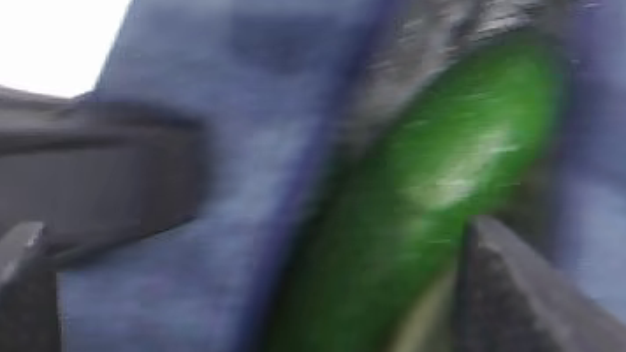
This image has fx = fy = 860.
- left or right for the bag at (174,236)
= left
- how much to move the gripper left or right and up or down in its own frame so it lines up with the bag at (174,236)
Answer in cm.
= 1.4 to the left; 2.2 down
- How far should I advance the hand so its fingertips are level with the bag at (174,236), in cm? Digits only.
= 4.4
